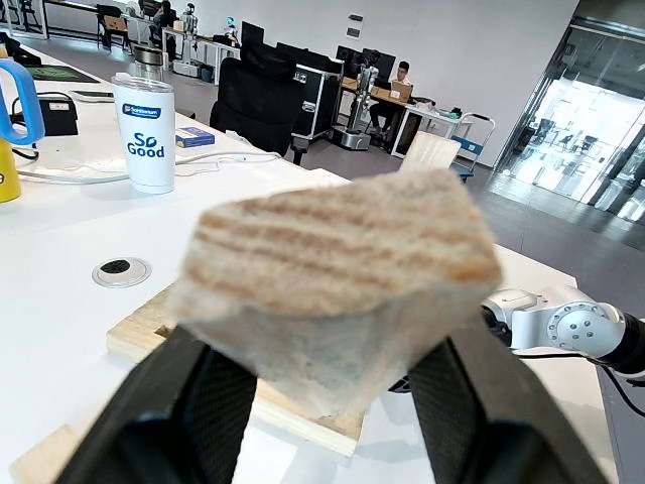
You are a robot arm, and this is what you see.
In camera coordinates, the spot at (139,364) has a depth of 0.062 metres.
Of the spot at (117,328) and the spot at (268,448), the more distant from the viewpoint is the spot at (117,328).
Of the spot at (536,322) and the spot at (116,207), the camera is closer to the spot at (536,322).
